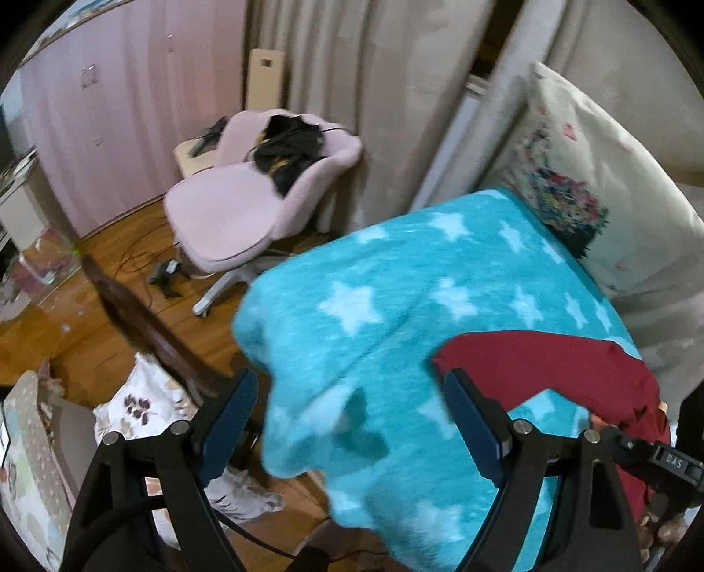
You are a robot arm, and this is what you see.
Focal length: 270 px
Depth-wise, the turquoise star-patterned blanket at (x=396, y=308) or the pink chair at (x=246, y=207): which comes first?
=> The turquoise star-patterned blanket
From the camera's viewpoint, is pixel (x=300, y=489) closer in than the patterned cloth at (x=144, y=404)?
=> No
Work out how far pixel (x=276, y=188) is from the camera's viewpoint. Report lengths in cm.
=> 74.1 centimetres
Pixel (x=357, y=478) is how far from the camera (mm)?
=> 181 millimetres
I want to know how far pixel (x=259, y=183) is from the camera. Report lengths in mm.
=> 774 millimetres
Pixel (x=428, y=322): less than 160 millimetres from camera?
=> No
